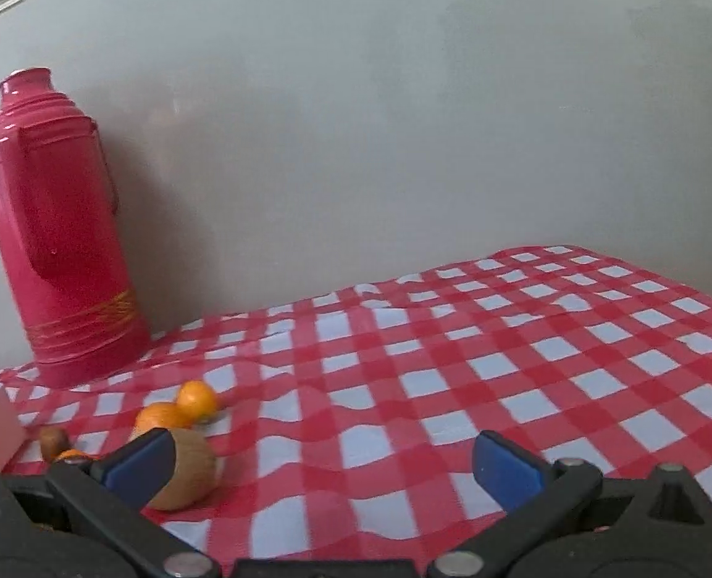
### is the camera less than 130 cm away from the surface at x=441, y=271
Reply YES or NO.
YES

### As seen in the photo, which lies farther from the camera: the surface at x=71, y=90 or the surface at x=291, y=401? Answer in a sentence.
My answer is the surface at x=71, y=90.

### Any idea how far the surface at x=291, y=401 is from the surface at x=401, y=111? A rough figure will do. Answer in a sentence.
That's roughly 40 cm.

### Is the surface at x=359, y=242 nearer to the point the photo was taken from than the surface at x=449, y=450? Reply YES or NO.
NO

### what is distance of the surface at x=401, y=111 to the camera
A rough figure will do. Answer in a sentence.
I'd say 55 cm.

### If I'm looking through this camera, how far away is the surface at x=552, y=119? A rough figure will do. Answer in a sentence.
I'd estimate 58 cm.

